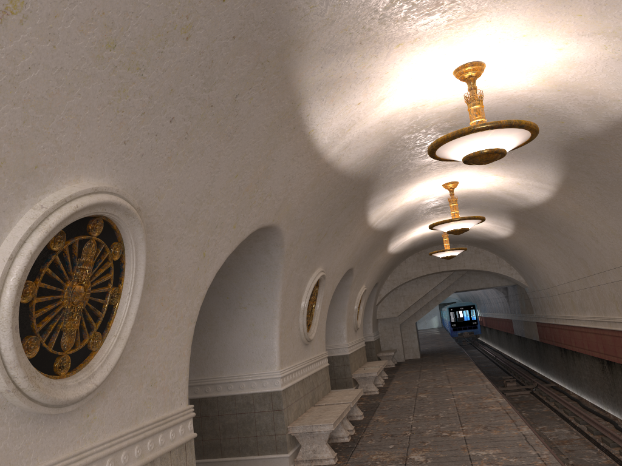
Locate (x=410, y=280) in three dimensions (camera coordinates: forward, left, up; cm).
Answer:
(1914, -353, -167)

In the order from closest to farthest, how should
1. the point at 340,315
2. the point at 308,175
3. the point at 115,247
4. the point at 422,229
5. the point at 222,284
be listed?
the point at 115,247 → the point at 308,175 → the point at 222,284 → the point at 340,315 → the point at 422,229

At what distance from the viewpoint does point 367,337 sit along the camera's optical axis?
1863cm

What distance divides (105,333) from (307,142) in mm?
2629

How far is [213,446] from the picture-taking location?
7054 mm

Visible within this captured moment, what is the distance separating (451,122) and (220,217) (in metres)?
3.48

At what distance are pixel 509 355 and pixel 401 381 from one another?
1587 cm

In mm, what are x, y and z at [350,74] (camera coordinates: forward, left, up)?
(4483, -326, 1317)

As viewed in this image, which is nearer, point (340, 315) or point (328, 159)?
point (328, 159)

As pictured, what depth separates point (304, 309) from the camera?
321 inches

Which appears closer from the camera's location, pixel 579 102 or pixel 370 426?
pixel 579 102

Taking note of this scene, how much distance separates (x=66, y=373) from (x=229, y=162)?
1.91 m

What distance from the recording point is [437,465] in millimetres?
6259

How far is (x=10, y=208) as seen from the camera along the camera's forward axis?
7.83 feet

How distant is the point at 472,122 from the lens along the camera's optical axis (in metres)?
5.07

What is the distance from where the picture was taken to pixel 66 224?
2657mm

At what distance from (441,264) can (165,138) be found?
54.9 feet

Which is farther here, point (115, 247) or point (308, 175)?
point (308, 175)

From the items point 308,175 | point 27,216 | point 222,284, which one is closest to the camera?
point 27,216

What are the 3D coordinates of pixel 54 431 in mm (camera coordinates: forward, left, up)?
(2825, 1346, -1040)

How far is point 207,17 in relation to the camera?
9.40ft

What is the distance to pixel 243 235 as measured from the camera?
5.08 m

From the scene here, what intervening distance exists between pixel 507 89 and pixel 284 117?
9.01 feet
